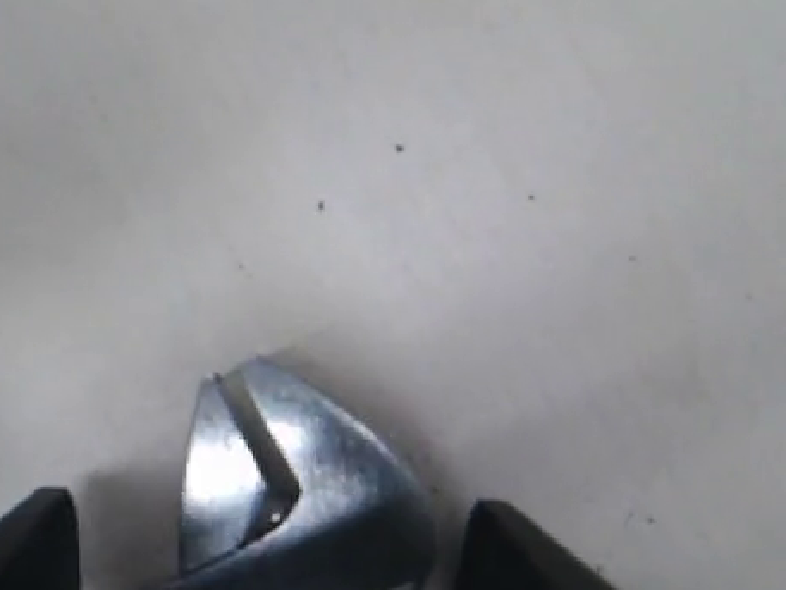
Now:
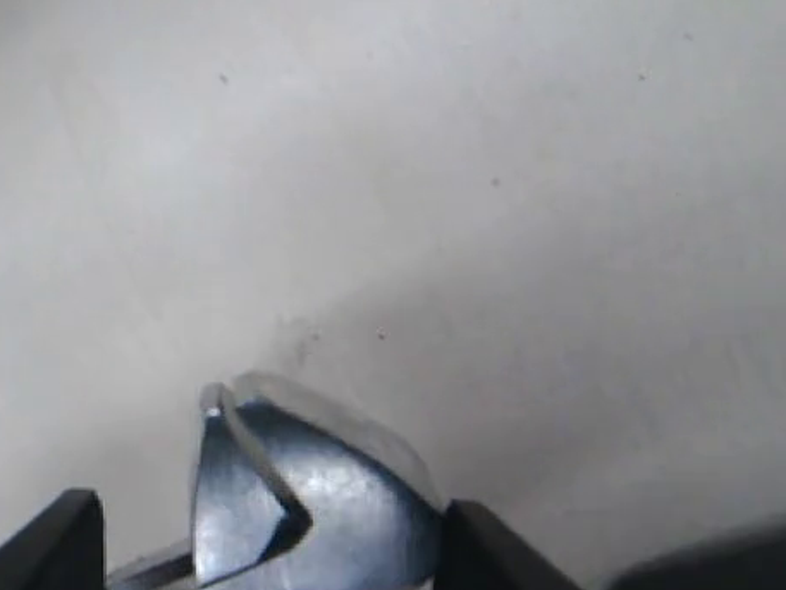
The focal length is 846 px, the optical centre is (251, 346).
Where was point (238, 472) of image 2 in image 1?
moved
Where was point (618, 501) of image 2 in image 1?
out of view
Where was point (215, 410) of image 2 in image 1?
moved
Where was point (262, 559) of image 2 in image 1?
moved
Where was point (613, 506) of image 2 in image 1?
out of view
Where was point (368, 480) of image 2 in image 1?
moved
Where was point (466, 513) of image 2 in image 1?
on the gripper
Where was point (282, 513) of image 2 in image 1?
moved
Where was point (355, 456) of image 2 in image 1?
moved
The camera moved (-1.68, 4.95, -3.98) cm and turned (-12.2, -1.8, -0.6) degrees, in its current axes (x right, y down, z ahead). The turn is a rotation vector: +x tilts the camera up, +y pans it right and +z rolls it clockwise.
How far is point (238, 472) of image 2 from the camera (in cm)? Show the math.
In image 1: it moved, so can't triangulate
Depth by eye ≈ 11.7 cm
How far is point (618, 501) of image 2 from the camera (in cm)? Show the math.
In image 1: out of view, so can't triangulate
Depth by eye ≈ 17.0 cm
